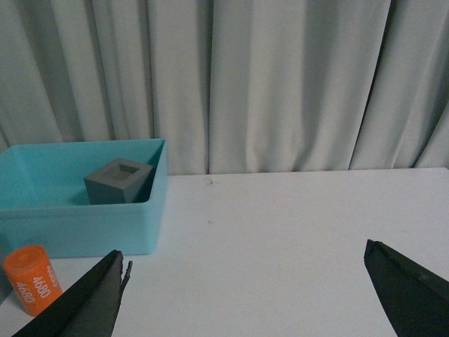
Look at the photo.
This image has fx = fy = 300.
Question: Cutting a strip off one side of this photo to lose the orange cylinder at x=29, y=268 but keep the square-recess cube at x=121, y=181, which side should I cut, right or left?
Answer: Left.

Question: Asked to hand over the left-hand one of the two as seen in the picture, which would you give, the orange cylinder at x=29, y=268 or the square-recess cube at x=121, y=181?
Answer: The orange cylinder.

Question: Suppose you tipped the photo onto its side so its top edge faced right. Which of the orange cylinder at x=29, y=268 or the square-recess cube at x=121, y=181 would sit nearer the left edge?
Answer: The orange cylinder.

